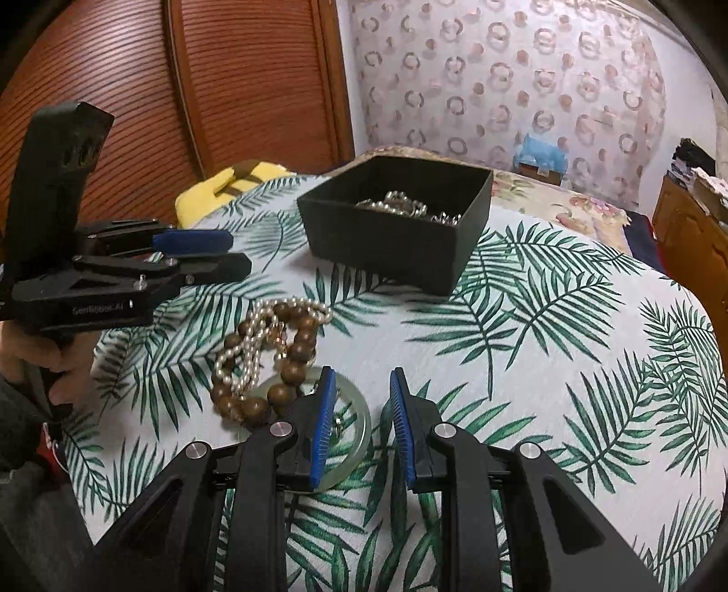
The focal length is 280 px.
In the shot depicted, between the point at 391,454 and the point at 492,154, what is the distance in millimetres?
2106

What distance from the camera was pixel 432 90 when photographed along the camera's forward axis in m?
1.507

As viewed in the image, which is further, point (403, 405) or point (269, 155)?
point (269, 155)

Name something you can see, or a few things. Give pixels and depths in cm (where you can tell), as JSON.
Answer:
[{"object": "brown wooden bead bracelet", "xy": [291, 351]}, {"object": "pearl strand", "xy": [246, 360]}, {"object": "black box", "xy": [387, 246], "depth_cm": 18.7}, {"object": "pale green bangle", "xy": [362, 428]}, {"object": "yellow plush toy", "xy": [228, 182], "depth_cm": 62.1}]

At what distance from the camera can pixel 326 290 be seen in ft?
0.687

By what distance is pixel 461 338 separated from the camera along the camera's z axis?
0.164 m

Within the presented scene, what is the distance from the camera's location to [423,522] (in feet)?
0.312

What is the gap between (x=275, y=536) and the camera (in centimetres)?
4.1

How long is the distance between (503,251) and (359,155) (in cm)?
225.5

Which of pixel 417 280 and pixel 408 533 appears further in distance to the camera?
pixel 417 280

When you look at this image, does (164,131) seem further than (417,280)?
Yes

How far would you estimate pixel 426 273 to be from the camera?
0.604 feet

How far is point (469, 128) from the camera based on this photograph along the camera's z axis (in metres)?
1.585

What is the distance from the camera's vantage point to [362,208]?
175mm

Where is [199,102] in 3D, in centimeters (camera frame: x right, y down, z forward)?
(-51.8, -64.7, 59.4)

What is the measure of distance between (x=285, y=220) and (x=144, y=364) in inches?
8.51

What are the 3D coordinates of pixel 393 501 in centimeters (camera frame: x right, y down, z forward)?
(1.4, 8.8, 10.5)

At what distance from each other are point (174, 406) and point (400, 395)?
0.151 metres
